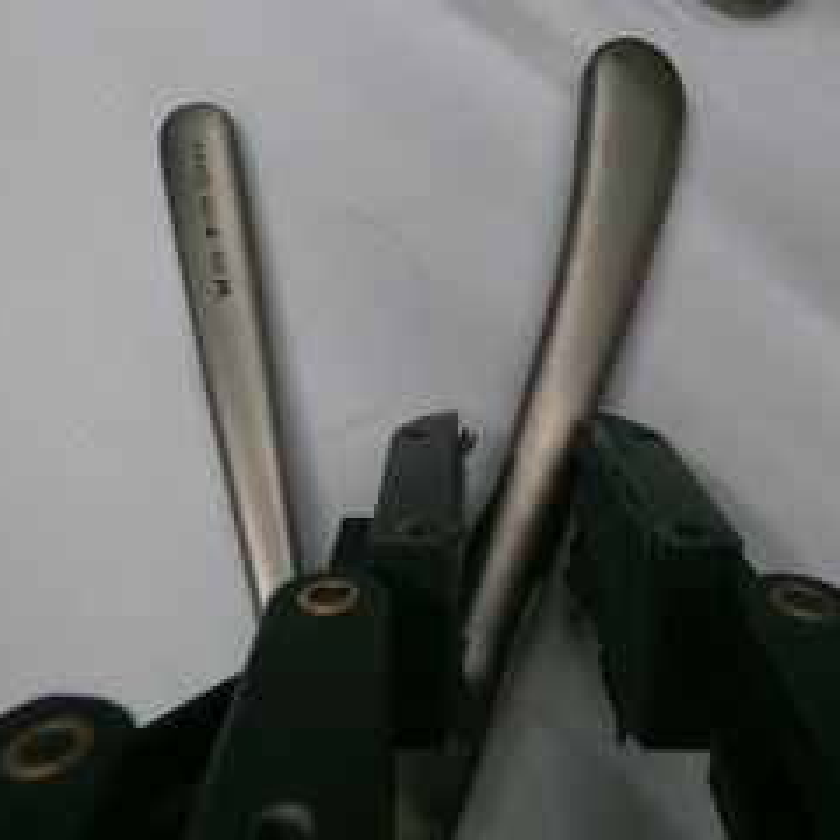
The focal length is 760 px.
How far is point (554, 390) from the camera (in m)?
0.092
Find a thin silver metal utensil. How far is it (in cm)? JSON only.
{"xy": [204, 194], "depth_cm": 12.4}
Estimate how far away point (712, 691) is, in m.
0.068
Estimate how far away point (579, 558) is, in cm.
8.7
